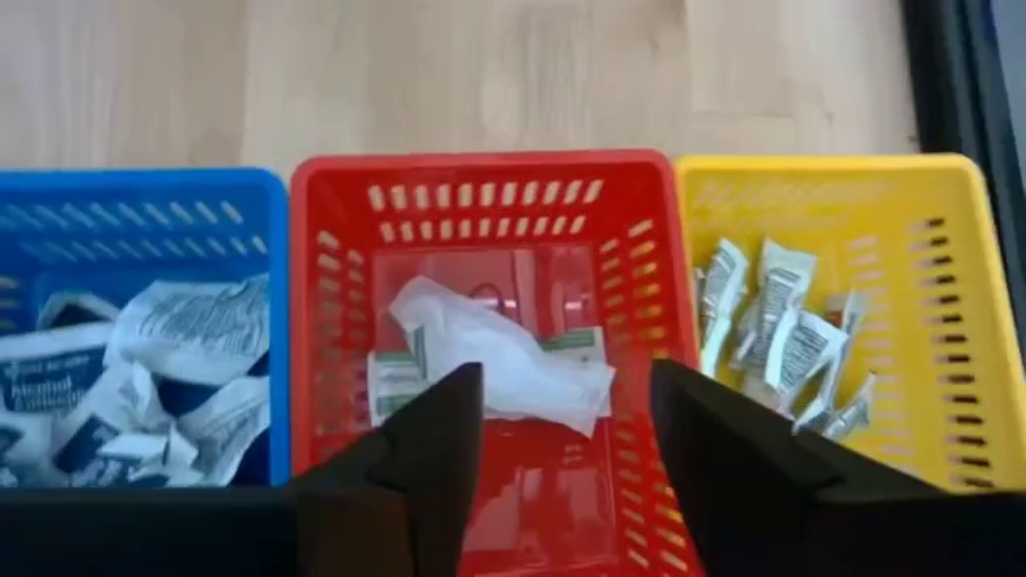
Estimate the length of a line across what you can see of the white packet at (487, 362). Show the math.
Real size ≈ 8.2 cm
Endpoints: (393, 316), (600, 418)
Apparent size = √((600 - 393)² + (418 - 316)²) = 231 px
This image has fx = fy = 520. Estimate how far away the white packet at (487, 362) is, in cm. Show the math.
Distance from the camera = focal length · real size / apparent size = 520 · 8.2 / 231 = 18.5 cm
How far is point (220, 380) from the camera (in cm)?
17.6
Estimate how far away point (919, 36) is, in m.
0.243
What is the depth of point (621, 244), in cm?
18.5
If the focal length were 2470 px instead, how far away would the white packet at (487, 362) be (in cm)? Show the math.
Distance from the camera = focal length · real size / apparent size = 2470 · 8.2 / 231 = 87.7 cm
